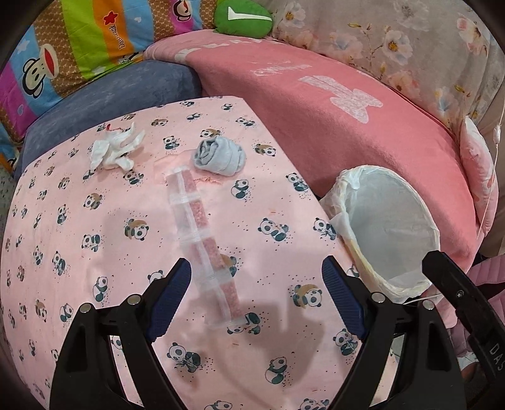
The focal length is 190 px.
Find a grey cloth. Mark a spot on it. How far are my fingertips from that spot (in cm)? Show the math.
Where the fingertips would meet: at (256, 257), depth ~ 13.1 cm
Grey cloth: at (218, 155), depth ~ 23.0 cm
Forward = object depth - fingertip depth = 23.0 - 13.1 = 9.9 cm
Right of the fingertips ~ -4.8 cm
Down from the fingertips ~ -9.7 cm
Straight-line distance = sqrt(forward**2 + right**2 + down**2) = sqrt(9.9**2 + (-4.8)**2 + (-9.7)**2) = 14.7 cm
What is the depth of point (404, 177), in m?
0.317
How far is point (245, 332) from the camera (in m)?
0.166
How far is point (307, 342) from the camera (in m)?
0.165
